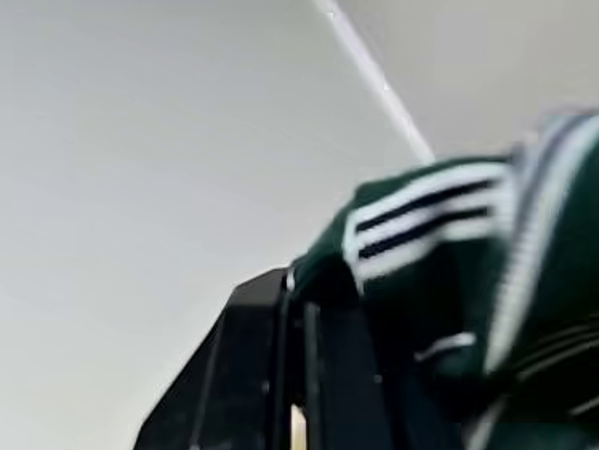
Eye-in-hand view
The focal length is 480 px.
**Question:** What's the z-distance of the spot at pixel (x=417, y=356) from the camera in centimetres?
**Answer:** ~7 cm

**Question:** Tell me the distance from the viewpoint to the spot at pixel (x=458, y=274). (in centimetres)
**Answer:** ~7 cm

**Question:** Could you estimate how far the spot at pixel (x=325, y=357) is from the camera in centimetres?
**Answer:** ~6 cm

**Question:** What's the depth of the spot at pixel (x=372, y=375) in this frame in centimetres?
**Answer:** ~6 cm

**Question:** Say the depth of the spot at pixel (x=497, y=255). (in centimetres)
**Answer:** ~7 cm

